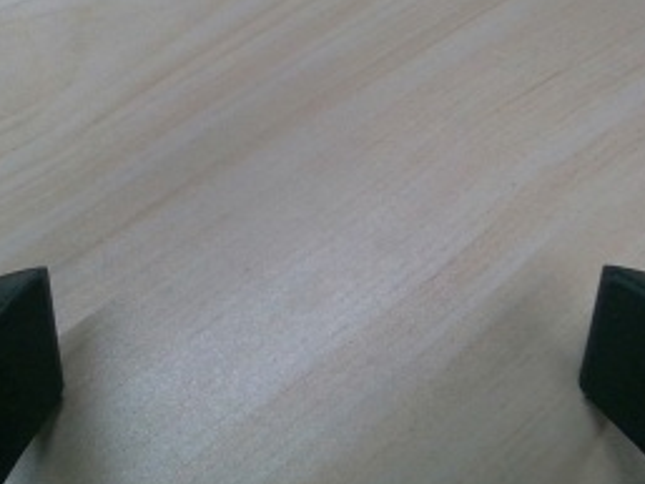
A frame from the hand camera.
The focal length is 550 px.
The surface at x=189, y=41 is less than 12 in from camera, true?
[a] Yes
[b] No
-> [a] Yes
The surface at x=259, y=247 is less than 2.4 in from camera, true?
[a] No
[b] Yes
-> [a] No
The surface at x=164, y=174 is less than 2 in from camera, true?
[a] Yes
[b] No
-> [b] No
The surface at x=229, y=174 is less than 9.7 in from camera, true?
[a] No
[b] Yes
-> [b] Yes
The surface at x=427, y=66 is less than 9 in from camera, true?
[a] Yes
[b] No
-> [a] Yes
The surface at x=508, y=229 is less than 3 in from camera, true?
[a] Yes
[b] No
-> [b] No
